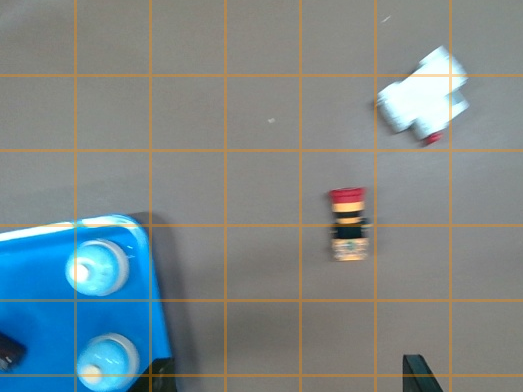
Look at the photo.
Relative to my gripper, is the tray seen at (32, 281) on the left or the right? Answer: left
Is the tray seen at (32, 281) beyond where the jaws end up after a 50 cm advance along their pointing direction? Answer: no
